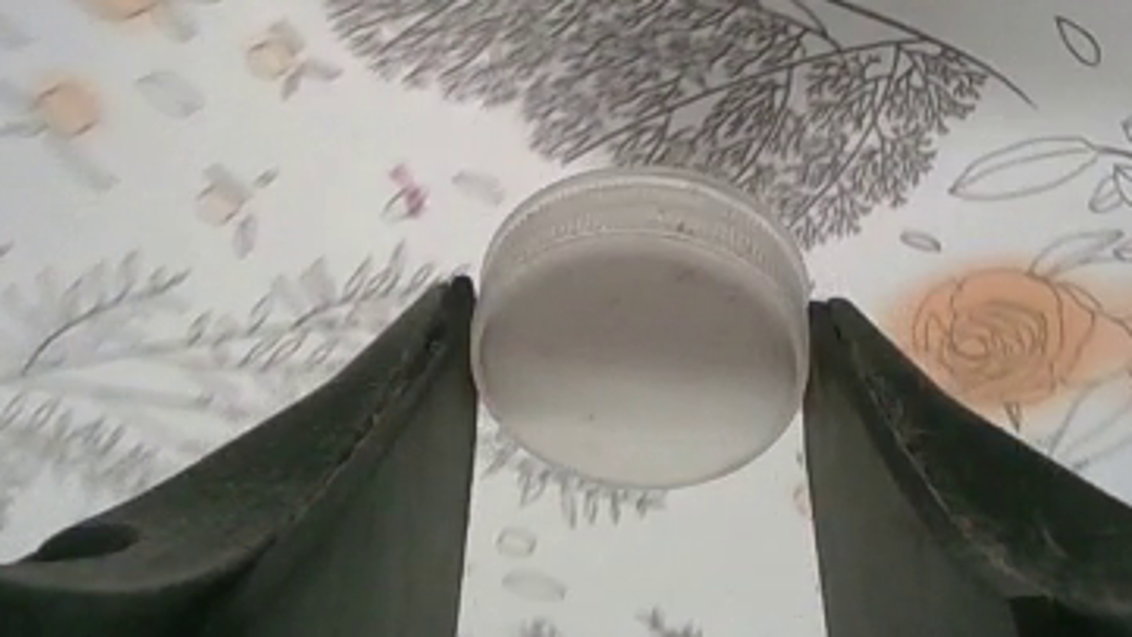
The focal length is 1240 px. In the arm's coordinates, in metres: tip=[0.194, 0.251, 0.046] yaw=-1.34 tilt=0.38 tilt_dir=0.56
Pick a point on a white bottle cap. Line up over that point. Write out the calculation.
White bottle cap: at (641, 290)
Where the gripper would land: (644, 316)
Error right in the image ≈ 0.001 m
Error up in the image ≈ 0.012 m
Image right, in the arm's axes = (cos(yaw), sin(yaw)) = (cos(-1.34), sin(-1.34)) = (0.229, -0.973)
Image up, in the arm's axes = (-sin(yaw), cos(yaw)) = (0.973, 0.229)
Move = error right · image right + error up · image up = 0.001 · (0.229, -0.973) + 0.012 · (0.973, 0.229) = (0.012, 0.002) m
Goal = tip + move = (0.194, 0.251) + (0.012, 0.002) = (0.206, 0.253) m
Length of the move = √(0.012² + 0.002²) = 0.012 m
Lined up before the move (within 0.02 m)? 0.012 < 0.02, so yes
